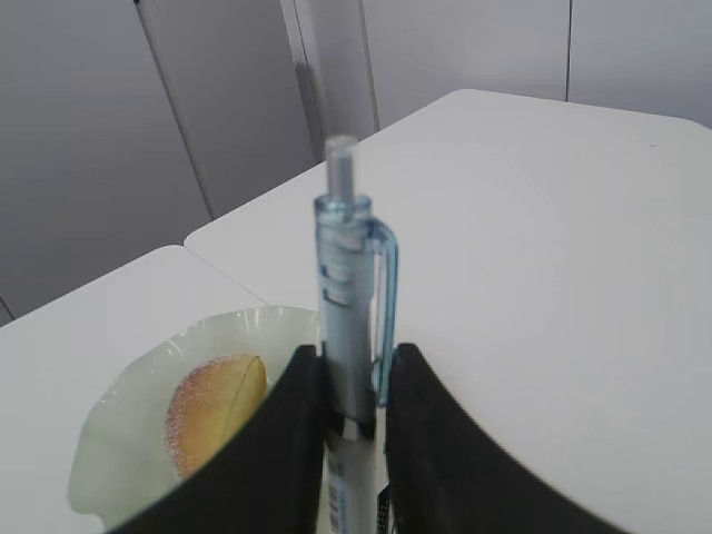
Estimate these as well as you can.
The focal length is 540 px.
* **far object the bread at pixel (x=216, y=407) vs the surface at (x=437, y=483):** the bread at pixel (x=216, y=407)
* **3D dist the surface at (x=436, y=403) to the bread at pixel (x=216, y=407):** 340 mm
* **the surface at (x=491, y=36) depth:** 998 mm
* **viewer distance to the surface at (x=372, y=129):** 1382 mm
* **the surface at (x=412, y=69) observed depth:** 1173 mm
